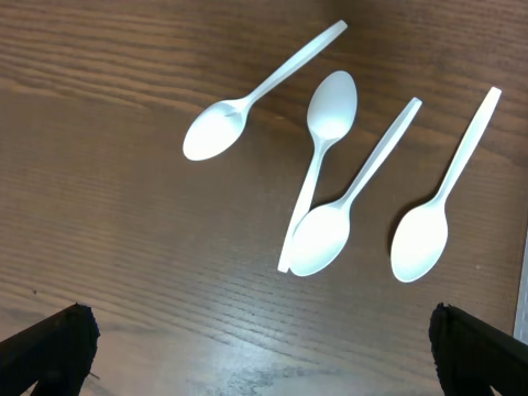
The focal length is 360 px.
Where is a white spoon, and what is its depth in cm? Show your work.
Location: (320, 235)
Opposite edges: (295, 274), (412, 99)
Apparent size = sqrt((412 - 295)**2 + (274 - 99)**2) = 211 px
Real size ~ 16.8 cm
Depth = focal length * real size / apparent size = 360 * 16.8 / 211 = 28.7 cm
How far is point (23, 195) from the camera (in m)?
0.315
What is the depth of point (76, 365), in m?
0.089
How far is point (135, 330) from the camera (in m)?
0.300
